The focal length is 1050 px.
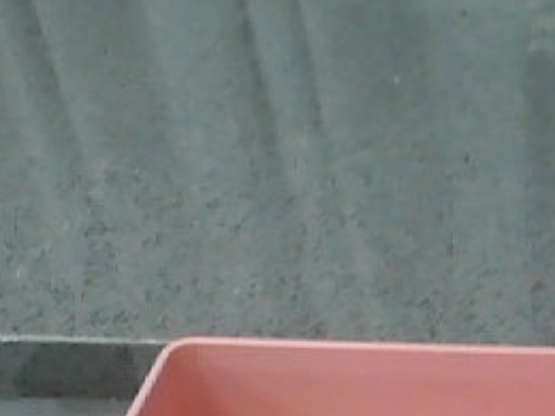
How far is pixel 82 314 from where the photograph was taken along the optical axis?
0.57 m

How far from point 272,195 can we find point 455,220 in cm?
12.0

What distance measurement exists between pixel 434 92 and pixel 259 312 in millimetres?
298

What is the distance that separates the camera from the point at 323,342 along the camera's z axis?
501 mm

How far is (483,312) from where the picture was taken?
528mm

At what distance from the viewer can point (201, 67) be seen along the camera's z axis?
0.87 metres

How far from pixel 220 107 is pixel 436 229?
24.3 centimetres

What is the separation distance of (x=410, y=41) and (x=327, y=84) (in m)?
0.11

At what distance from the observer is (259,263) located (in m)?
0.59

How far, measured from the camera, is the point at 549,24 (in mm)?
891

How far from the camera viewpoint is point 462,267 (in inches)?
22.34

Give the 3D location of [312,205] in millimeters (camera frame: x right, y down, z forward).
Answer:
(22, -1, 649)

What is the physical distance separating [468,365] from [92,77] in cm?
47.9

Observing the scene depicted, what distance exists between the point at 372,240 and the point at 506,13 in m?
0.40

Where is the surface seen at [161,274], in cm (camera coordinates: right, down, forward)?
(-6.4, 3.7, 59.5)

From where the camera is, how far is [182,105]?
0.80m

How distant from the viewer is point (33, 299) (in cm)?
58.3

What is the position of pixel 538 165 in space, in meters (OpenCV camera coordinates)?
(0.167, -0.028, 0.663)
